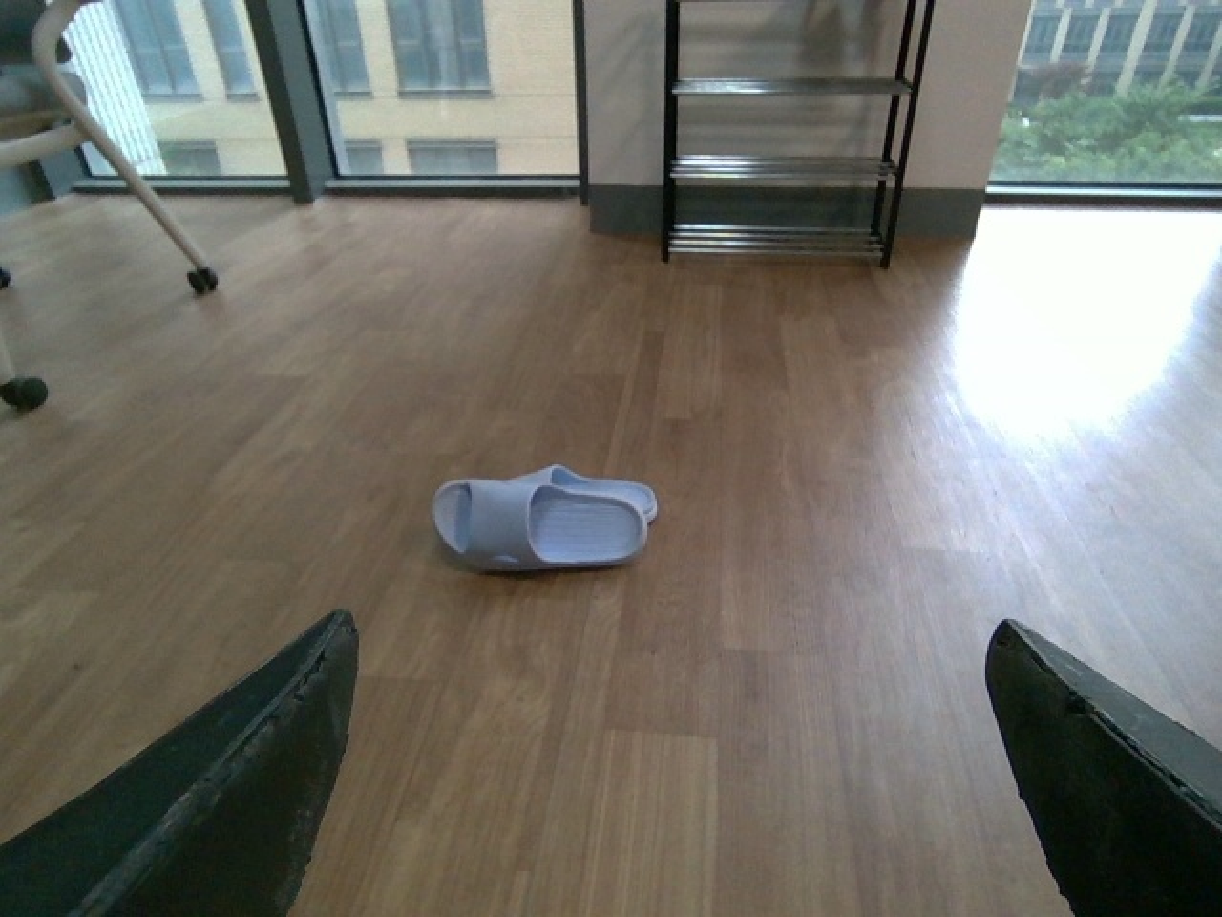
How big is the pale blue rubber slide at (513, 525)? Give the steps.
Actual size ≈ 23.0 cm
Edge pixels: (436, 525), (646, 525)
Size in pixels = 646 - 436 = 210 px
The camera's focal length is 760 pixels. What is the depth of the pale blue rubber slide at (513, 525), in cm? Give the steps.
Depth = focal length · actual size / size in pixels = 760 · 23.0 / 210 = 83.2 cm
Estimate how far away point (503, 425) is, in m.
1.12
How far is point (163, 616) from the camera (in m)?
0.80
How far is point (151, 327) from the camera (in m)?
1.46
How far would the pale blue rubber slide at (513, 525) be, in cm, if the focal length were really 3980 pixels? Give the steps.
Depth = focal length · actual size / size in pixels = 3980 · 23.0 / 210 = 435.9 cm
